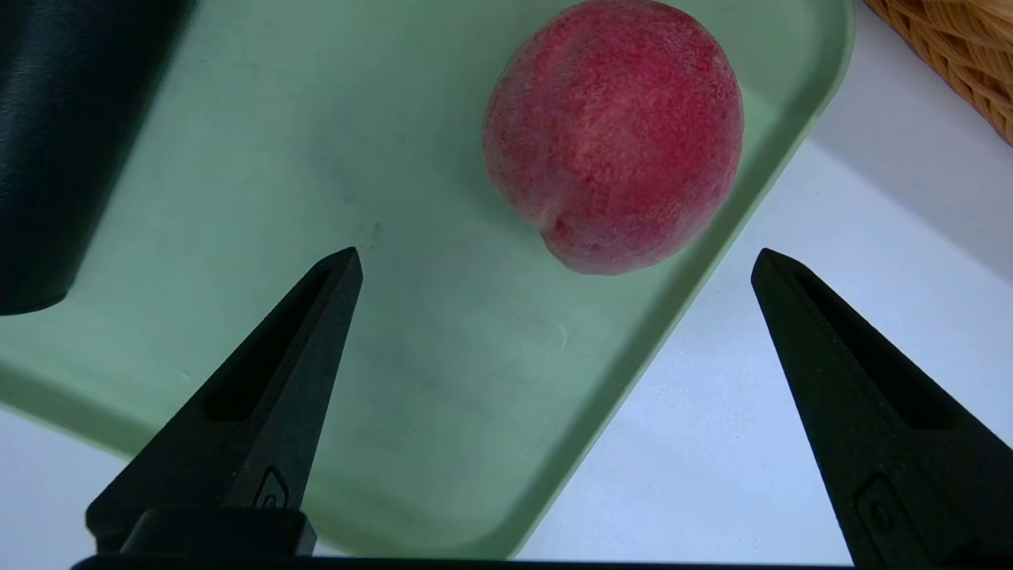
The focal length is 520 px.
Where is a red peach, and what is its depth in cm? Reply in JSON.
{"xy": [612, 134], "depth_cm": 11.1}
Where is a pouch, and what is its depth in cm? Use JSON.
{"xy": [55, 119], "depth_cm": 13.5}
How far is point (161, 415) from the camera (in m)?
0.188
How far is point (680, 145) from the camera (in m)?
0.113
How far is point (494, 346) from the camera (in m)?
0.193
